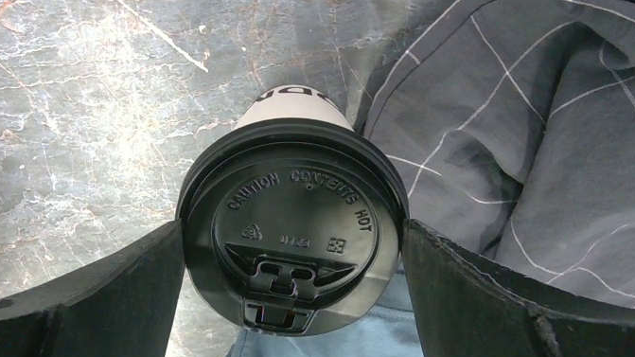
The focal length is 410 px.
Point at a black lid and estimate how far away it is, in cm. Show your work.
Pixel: (291, 208)
Edge pixels: (178, 206), (399, 245)
Size in the image = sqrt((399 - 178)^2 + (245 - 206)^2) = 224 px
True size: about 7.9 cm
Depth = focal length * true size / size in the image = 410 * 7.9 / 224 = 14.5 cm
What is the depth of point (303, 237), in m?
0.15
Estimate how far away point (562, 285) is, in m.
0.27
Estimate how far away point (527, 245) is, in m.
0.24
